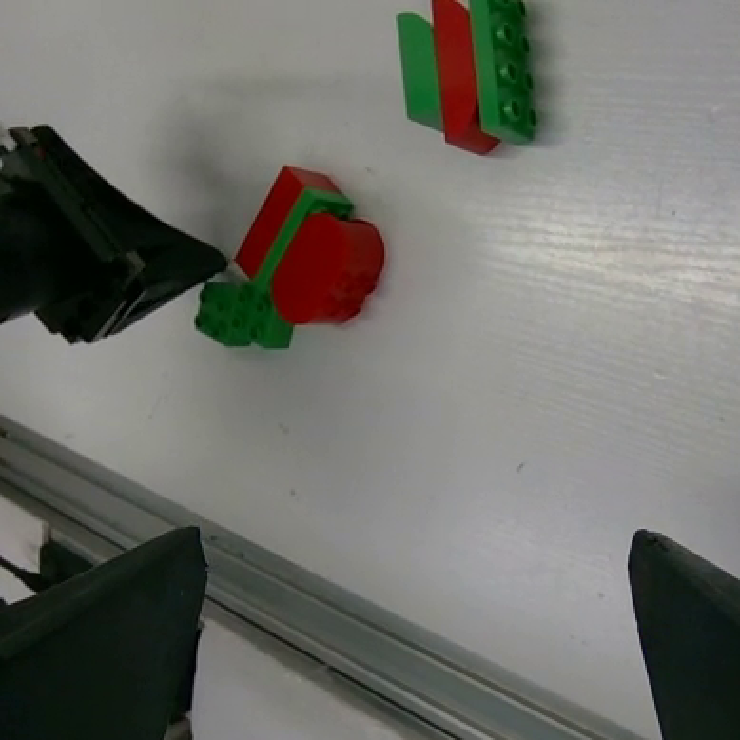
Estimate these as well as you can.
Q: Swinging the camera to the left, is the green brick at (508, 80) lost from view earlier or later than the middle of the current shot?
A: earlier
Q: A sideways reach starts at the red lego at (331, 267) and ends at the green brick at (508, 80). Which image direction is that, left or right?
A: right
